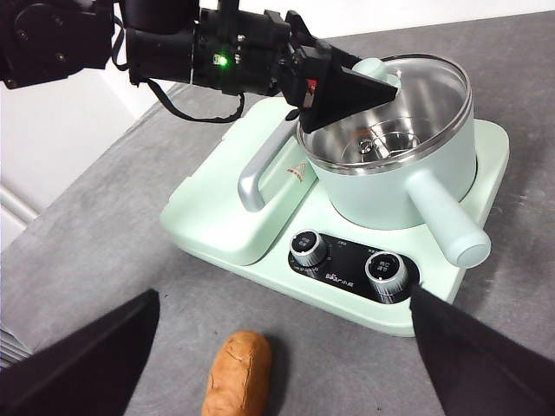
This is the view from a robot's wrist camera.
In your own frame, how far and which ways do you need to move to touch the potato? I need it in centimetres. left: 4.2 centimetres, down: 19.5 centimetres, forward: 17.1 centimetres
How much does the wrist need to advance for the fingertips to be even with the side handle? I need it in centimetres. 14.6 centimetres
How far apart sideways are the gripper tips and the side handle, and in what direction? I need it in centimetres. right: 11.7 centimetres
